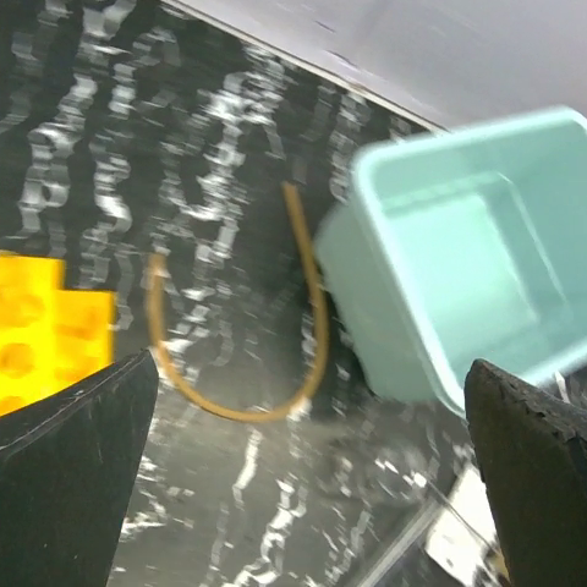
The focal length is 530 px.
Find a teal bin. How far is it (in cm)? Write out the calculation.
Pixel: (380, 318)
Opposite edges: (434, 133), (541, 384)
Size in the image = √((541 - 434)² + (384 - 133)²) = 273 px
True size ≈ 21.3 cm
Depth = focal length × true size / size in the image = 530 × 21.3 / 273 = 41.4 cm
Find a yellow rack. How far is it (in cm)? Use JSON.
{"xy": [32, 330], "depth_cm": 32.4}
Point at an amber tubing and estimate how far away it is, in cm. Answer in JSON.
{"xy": [246, 416], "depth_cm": 45.1}
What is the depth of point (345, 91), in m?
0.592
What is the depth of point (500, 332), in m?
0.583
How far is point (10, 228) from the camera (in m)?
0.419
